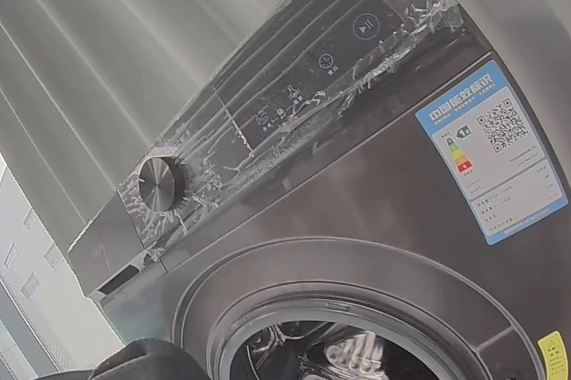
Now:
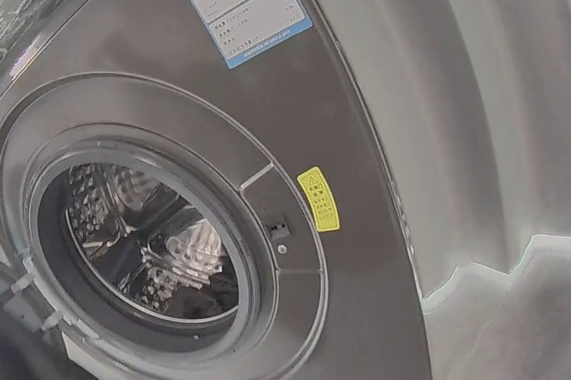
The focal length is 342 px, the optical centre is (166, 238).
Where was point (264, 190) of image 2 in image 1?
[501, 349]
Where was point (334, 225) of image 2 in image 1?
[562, 379]
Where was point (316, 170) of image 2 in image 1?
[556, 333]
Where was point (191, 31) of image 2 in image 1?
[449, 206]
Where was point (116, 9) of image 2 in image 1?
[364, 177]
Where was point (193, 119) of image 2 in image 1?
[440, 288]
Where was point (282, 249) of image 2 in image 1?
out of view
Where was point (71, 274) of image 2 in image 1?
out of view
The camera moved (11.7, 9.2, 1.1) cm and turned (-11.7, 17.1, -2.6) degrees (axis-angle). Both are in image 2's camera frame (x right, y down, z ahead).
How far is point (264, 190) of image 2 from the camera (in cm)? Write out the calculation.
Match in image 1: (501, 349)
Lens distortion: too large to triangulate
Depth ≈ 27.9 cm
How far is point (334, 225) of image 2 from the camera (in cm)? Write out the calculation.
Match in image 1: (562, 379)
Lens distortion: too large to triangulate
Depth ≈ 25.7 cm
